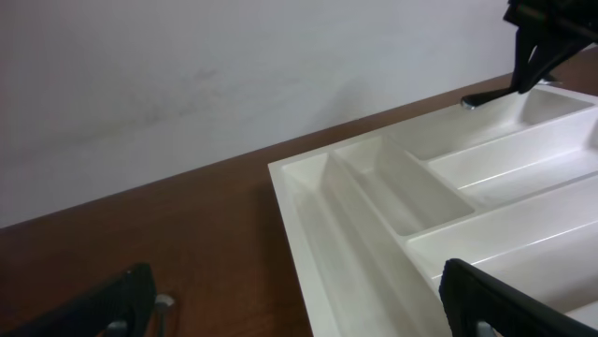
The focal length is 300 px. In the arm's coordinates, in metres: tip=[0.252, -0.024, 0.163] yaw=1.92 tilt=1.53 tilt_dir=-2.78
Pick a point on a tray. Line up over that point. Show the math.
Tray: pixel (514, 167)
Spot straight below the gripper: below the image
Offset right in the image ≈ 0.240 m
Offset up in the image ≈ 0.266 m
Image right, in the arm's axes = (cos(yaw), sin(yaw)) = (cos(1.92), sin(1.92)) = (-0.342, 0.940)
Image up, in the arm's axes = (-sin(yaw), cos(yaw)) = (-0.940, -0.342)
Move = offset right · image right + offset up · image up = 0.240 · (-0.342, 0.940) + 0.266 · (-0.940, -0.342) = (-0.332, 0.135) m
Goal = tip + move = (0.252, -0.024) + (-0.332, 0.135) = (-0.080, 0.111) m
Distance to move = √((-0.332)² + 0.135²) = 0.358 m
Lined up before moving (within 0.02 m)? 0.358 ≥ 0.02, so no
